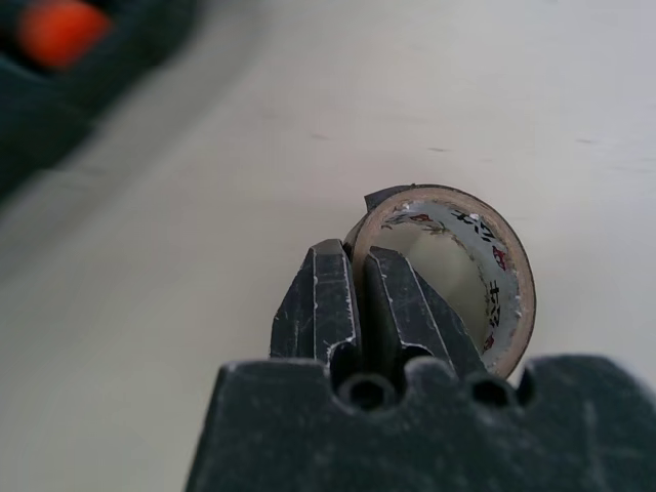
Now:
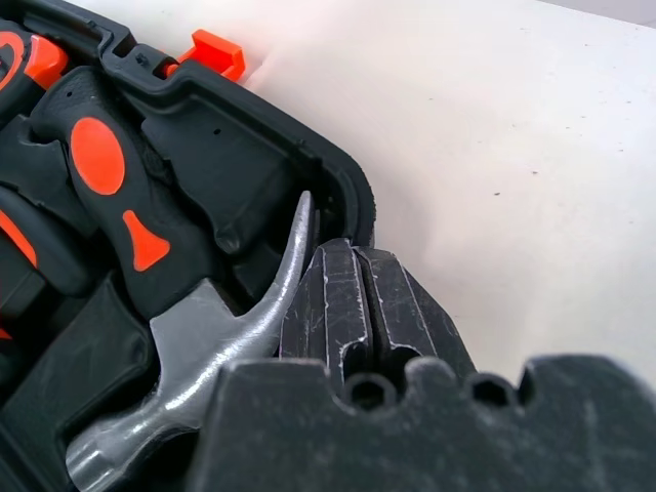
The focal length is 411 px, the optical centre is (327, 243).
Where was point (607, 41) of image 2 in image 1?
out of view
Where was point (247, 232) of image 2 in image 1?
out of view
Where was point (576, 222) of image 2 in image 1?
out of view
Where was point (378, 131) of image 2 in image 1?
out of view
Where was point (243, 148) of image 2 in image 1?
out of view
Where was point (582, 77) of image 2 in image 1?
out of view
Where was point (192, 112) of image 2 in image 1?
out of view
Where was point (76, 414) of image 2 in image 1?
out of view
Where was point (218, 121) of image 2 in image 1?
out of view
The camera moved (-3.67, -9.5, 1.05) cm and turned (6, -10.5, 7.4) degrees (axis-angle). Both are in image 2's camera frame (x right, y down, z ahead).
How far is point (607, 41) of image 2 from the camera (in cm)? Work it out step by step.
Match in image 1: out of view, so can't triangulate
Estimated depth ≈ 15.3 cm
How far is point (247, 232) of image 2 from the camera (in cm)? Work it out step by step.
Match in image 1: out of view, so can't triangulate
Estimated depth ≈ 13.3 cm
